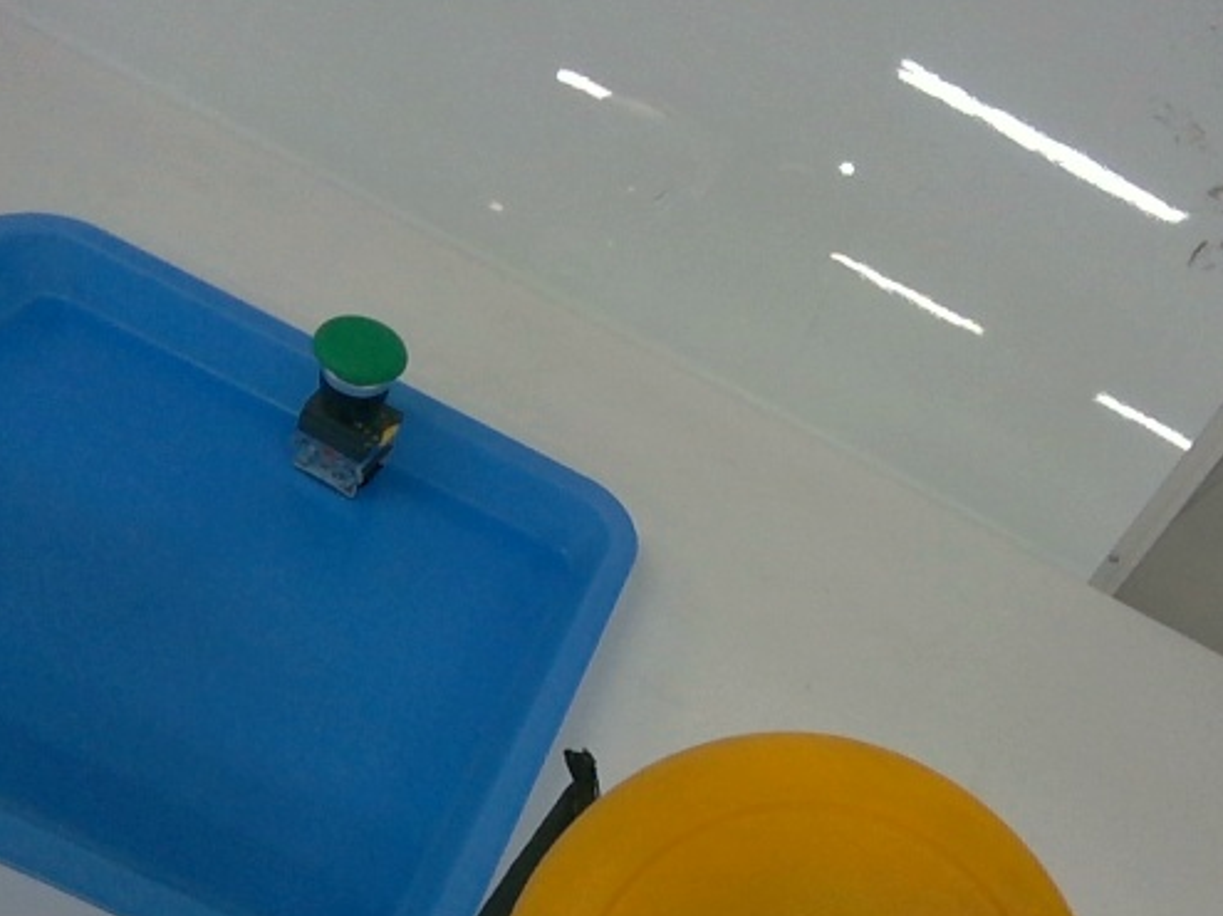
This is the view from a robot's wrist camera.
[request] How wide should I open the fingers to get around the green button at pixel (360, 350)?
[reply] Roughly 3.6cm
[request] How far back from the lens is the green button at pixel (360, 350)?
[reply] Roughly 40.1cm
